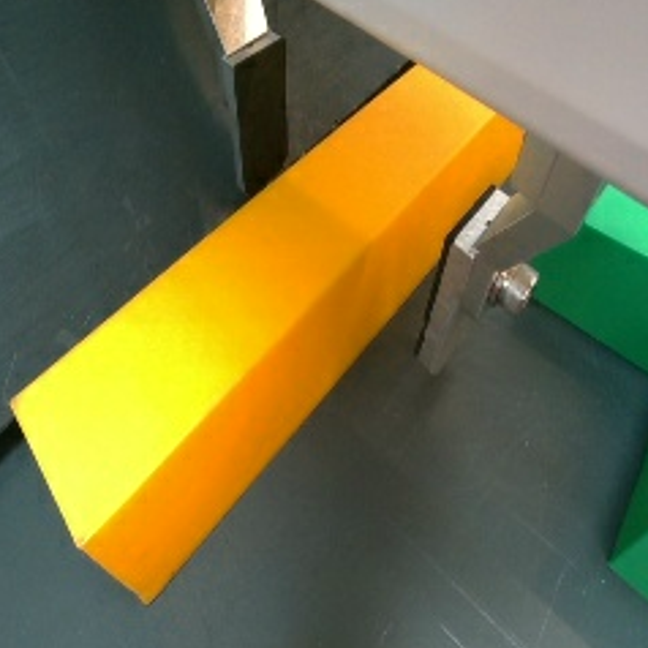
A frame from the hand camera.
Question: Estimate the camera's range to point [232, 202].
Answer: approximately 17.1 centimeters

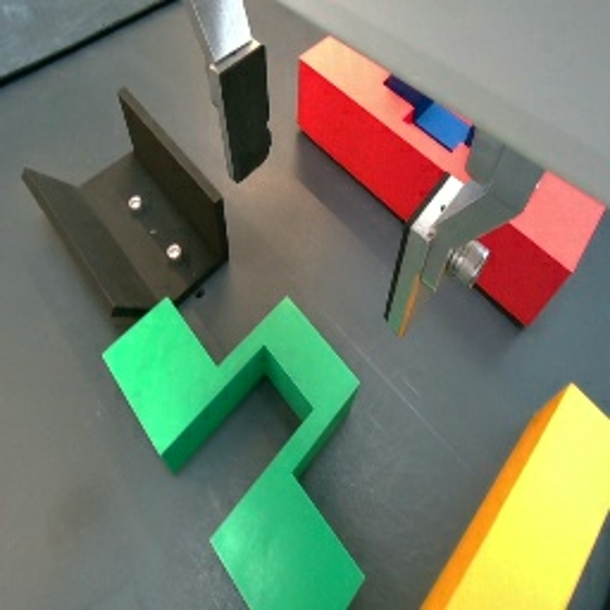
Question: Estimate the camera's range to point [213, 396].
Answer: approximately 20.4 centimeters

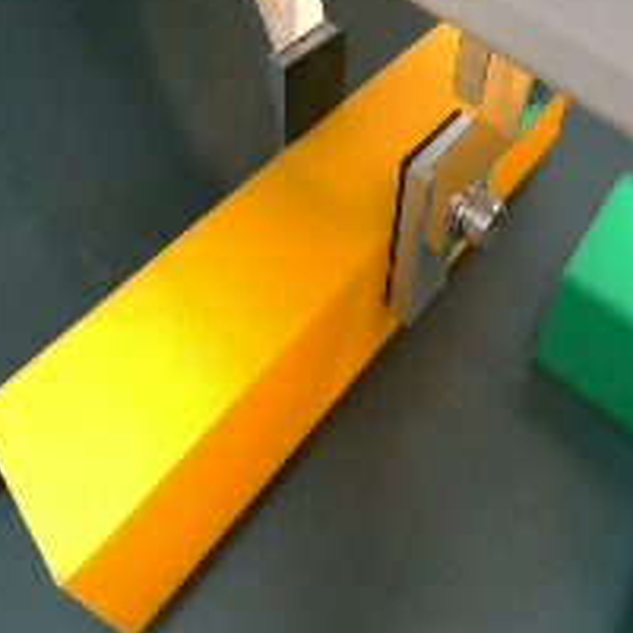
Question: Estimate the camera's range to point [121, 571].
Answer: approximately 9.7 centimeters

